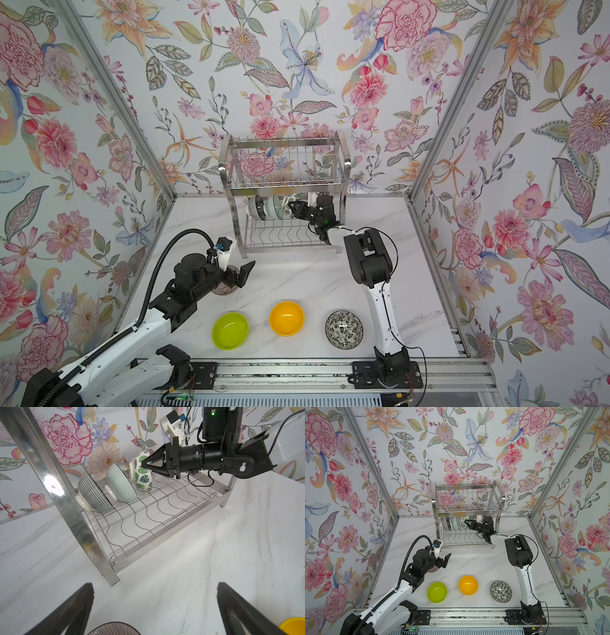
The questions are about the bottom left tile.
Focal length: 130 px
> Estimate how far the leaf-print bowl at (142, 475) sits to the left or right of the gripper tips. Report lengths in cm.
Left: 3.1 centimetres
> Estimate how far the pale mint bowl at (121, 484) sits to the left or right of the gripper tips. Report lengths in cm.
Left: 8.2 centimetres
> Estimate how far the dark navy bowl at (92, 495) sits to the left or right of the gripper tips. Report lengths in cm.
Left: 14.2 centimetres
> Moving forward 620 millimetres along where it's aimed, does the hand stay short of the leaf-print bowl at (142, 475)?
No
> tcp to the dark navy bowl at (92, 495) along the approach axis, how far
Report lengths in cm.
22.9 centimetres
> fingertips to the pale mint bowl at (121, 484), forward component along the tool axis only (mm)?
268 millimetres
